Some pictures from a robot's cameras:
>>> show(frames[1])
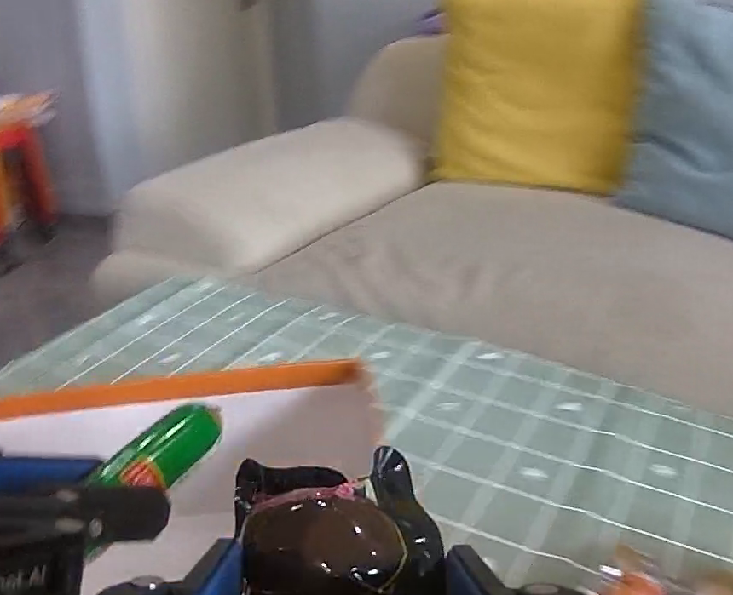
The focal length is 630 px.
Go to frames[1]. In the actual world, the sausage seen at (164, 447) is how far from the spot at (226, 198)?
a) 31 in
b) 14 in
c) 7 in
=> a)
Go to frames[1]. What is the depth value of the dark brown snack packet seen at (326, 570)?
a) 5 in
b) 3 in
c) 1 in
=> a)
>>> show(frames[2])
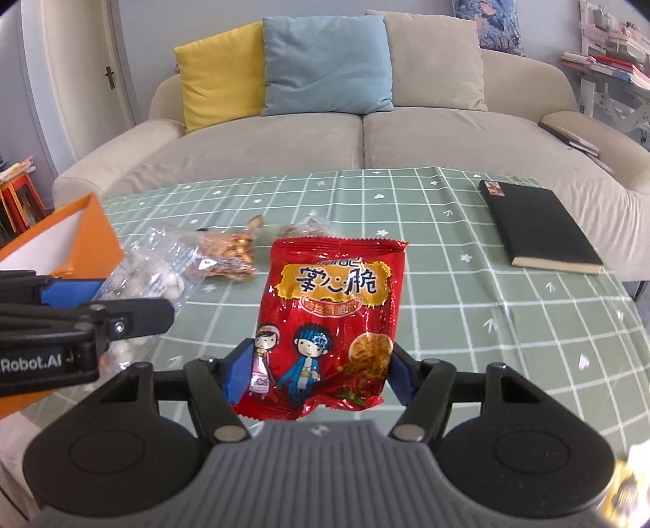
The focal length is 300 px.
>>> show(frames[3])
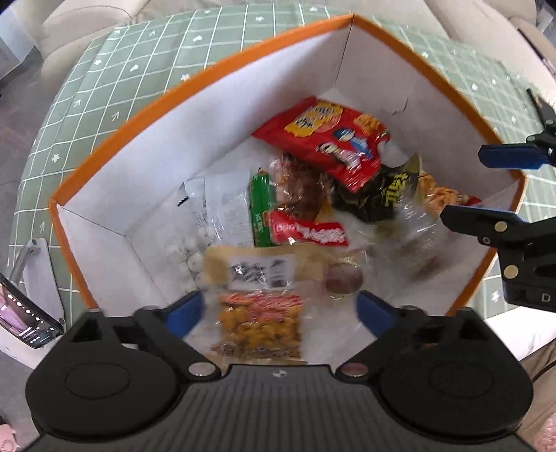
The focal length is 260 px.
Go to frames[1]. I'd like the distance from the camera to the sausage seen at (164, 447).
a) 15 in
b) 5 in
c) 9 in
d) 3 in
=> c)
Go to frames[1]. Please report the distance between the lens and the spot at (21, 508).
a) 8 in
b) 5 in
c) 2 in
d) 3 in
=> b)
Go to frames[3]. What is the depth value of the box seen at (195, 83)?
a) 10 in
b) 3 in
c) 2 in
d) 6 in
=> d)
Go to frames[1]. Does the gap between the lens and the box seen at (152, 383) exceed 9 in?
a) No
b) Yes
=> b)
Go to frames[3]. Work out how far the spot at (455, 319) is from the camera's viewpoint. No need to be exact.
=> 3 in
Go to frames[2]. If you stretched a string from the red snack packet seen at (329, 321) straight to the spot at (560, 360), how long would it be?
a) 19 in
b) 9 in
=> b)
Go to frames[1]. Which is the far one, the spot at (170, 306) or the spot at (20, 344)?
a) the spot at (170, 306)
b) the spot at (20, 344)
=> b)
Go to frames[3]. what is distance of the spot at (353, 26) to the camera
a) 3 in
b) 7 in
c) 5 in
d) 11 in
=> b)
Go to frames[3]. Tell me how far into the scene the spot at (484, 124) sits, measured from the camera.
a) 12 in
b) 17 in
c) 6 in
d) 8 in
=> c)
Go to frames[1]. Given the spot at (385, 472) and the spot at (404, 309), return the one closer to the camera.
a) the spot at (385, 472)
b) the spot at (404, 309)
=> a)
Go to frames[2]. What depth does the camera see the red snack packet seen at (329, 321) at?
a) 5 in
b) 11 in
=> a)
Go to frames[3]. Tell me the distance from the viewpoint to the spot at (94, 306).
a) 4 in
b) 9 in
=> a)
